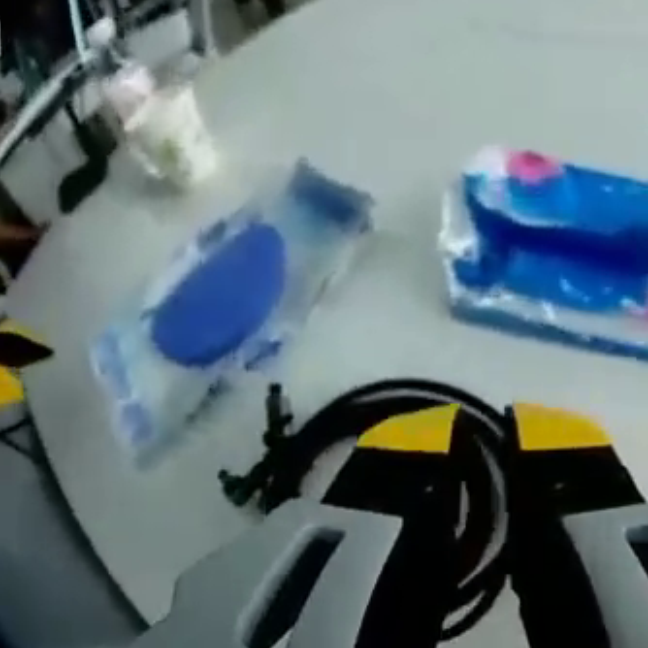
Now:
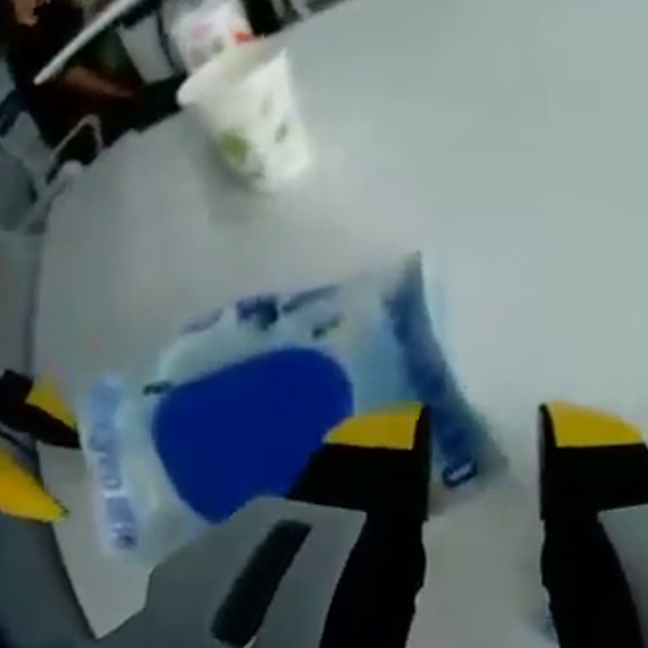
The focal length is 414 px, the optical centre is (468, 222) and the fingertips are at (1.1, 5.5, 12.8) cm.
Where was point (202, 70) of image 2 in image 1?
[136, 113]
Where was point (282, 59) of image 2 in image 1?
[190, 89]
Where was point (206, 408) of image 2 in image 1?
[191, 298]
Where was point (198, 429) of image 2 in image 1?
[188, 314]
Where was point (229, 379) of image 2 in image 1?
[203, 271]
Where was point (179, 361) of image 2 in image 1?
[162, 287]
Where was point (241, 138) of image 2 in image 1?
[174, 144]
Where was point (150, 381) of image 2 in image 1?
[143, 310]
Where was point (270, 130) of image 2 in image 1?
[192, 136]
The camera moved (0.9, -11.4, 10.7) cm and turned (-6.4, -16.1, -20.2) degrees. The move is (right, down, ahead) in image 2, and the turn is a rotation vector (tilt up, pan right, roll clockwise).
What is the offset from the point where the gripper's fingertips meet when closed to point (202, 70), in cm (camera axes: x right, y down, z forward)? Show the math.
In image 1: (136, 113)
Lens distortion: too large to triangulate
Depth ≈ 21.0 cm
Right of the camera ≈ -16.9 cm
Down from the camera ≈ -9.7 cm
From the fingertips = (right, down, depth) - fingertips = (-16.9, -9.7, 21.0) - (1.1, 5.5, 12.8) = (-18.0, -15.2, 8.2) cm
Would the fingertips close on that exact spot? no
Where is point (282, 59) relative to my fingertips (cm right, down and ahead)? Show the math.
In image 1: (190, 89)
Lens distortion: too large to triangulate
Depth ≈ 19.5 cm
Right of the camera ≈ -10.1 cm
Down from the camera ≈ -8.9 cm
From the fingertips = (right, down, depth) - fingertips = (-10.1, -8.9, 19.5) - (1.1, 5.5, 12.8) = (-11.2, -14.4, 6.7) cm
Would the fingertips close on that exact spot? no
